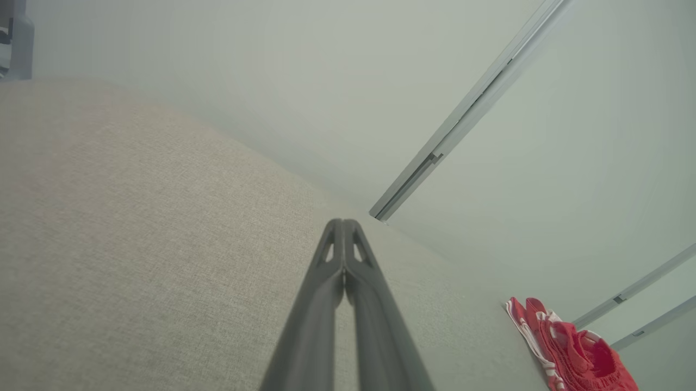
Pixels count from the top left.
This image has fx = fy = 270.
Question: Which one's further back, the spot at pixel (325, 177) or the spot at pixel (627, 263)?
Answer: The spot at pixel (627, 263)

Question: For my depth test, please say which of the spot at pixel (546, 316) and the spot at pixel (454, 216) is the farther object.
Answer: The spot at pixel (454, 216)

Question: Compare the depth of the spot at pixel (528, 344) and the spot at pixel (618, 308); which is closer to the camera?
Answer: The spot at pixel (528, 344)

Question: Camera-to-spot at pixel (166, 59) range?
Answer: 59.2cm

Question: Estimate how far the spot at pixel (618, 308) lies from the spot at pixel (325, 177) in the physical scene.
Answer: 116.0cm

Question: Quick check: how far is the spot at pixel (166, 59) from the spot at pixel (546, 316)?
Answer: 94.1cm

